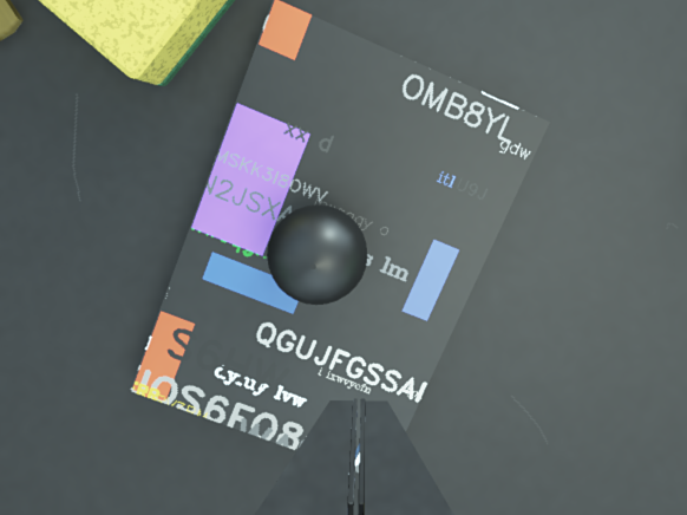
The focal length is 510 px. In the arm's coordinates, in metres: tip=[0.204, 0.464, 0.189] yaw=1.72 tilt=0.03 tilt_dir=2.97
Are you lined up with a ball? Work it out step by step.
Ball: pixel (316, 254)
Spot straight below the gripper: (359, 284)
Offset right in the picture ≈ -0.016 m
Offset up in the picture ≈ 0.023 m
Picture right, in the arm's axes = (cos(yaw), sin(yaw)) = (cos(1.72), sin(1.72)) = (-0.149, 0.989)
Picture up, in the arm's axes = (-sin(yaw), cos(yaw)) = (-0.989, -0.149)
Move = offset right × picture right + offset up × picture up = -0.016 × (-0.149, 0.989) + 0.023 × (-0.989, -0.149) = (-0.020, -0.019) m
New position = tip + move = (0.204, 0.464) + (-0.020, -0.019) = (0.184, 0.445) m
Length of the move = √((-0.020)² + (-0.019)²) = 0.028 m
Lined up (within 0.02 m)? 0.028 ≥ 0.02, so no
